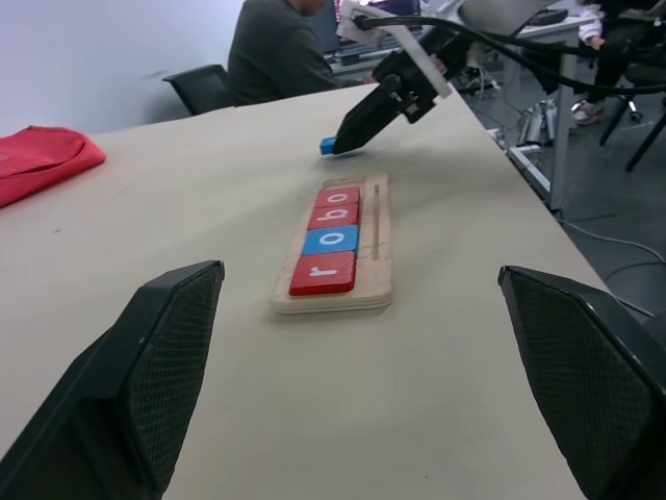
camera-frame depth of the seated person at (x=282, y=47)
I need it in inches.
37.4in
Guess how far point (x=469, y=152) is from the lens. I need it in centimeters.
35.6cm
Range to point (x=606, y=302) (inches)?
2.8in
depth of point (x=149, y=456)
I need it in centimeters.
6.4cm
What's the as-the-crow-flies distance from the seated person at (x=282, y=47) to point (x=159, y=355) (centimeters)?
101.7cm
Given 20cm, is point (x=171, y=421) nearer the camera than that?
yep
